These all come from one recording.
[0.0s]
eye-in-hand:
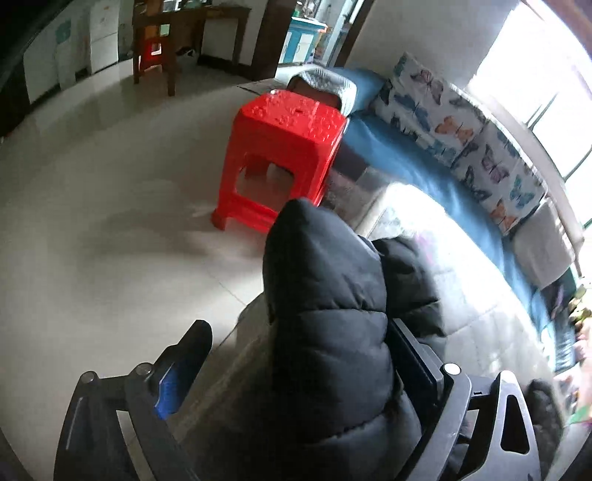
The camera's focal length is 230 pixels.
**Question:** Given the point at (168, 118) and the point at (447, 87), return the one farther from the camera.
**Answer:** the point at (168, 118)

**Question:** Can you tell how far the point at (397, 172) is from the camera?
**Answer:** ~105.7cm

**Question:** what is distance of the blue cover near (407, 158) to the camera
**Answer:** ~115.4cm

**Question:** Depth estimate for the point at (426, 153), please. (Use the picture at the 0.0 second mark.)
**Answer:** ~127.3cm

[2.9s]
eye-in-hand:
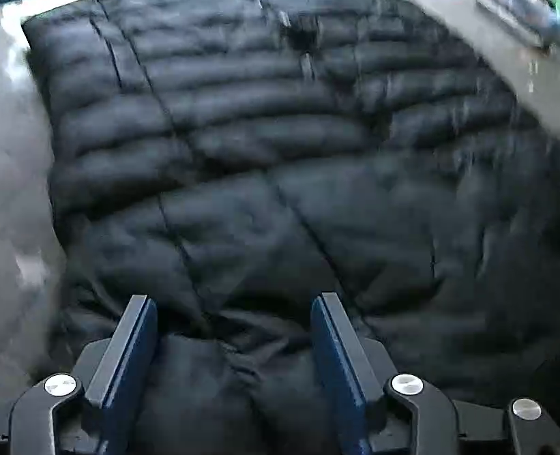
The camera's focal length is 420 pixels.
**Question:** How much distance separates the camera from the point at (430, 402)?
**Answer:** ~7.7cm

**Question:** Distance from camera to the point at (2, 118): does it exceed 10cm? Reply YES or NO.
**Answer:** YES

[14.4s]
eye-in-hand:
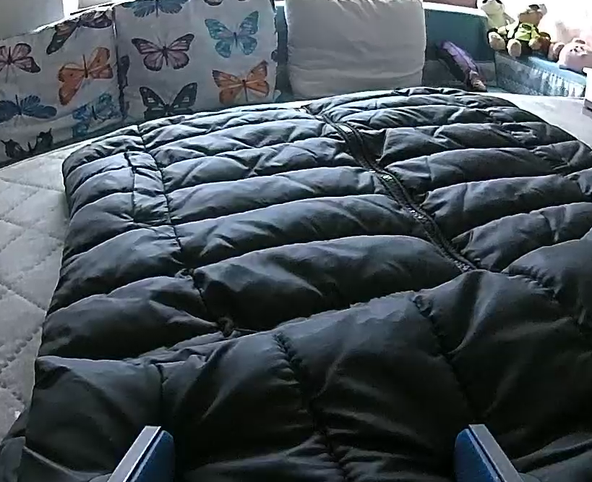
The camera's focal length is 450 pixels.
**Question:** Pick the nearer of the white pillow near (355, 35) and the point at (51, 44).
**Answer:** the point at (51, 44)

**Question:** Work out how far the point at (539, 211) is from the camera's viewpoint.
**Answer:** ~26.0cm

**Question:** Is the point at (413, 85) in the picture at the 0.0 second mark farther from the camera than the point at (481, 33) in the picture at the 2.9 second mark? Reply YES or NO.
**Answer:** YES

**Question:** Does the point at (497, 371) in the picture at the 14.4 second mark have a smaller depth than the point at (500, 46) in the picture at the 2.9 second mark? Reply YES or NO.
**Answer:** YES

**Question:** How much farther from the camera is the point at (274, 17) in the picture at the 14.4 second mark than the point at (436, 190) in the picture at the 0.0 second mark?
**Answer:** 70.1cm

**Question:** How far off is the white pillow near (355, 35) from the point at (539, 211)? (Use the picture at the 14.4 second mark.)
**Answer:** ~193.4cm

